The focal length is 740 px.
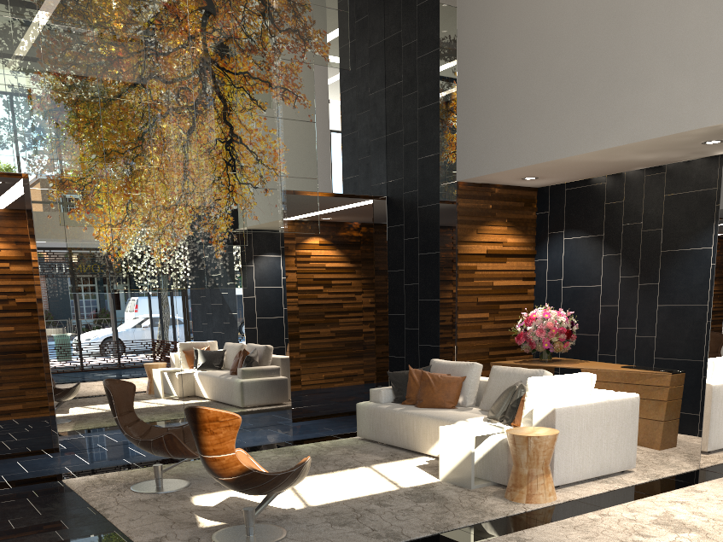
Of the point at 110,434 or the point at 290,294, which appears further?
the point at 290,294

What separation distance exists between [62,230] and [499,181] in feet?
15.9

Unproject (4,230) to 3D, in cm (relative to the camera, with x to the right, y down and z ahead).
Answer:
(-474, -51, 1019)

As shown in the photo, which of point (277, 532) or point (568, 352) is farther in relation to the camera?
point (568, 352)

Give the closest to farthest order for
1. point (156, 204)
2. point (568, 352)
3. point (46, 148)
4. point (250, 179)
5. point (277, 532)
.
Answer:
point (277, 532) → point (46, 148) → point (156, 204) → point (250, 179) → point (568, 352)

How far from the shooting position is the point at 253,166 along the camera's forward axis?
8024 mm

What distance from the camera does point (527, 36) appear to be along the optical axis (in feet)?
26.7

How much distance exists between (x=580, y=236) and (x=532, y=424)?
3.79 meters

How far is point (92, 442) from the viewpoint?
7772 millimetres

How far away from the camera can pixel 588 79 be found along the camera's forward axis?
24.5 feet

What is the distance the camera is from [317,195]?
8.43 m

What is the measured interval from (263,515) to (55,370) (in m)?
3.65

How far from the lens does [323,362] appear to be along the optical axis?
42.1 ft

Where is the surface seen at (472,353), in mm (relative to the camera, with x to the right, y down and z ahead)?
(1353, 992, 9025)

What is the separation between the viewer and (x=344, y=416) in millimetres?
9612

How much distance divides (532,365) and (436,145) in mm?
2839

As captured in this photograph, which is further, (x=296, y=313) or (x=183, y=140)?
(x=296, y=313)

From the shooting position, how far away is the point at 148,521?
4941mm

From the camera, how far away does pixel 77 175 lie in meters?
7.04

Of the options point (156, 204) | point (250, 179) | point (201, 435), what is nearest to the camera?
point (201, 435)

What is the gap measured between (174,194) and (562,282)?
4.67 m

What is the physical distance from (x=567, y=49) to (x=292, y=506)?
509 cm

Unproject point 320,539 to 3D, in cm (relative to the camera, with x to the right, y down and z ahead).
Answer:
(-26, 169, 449)
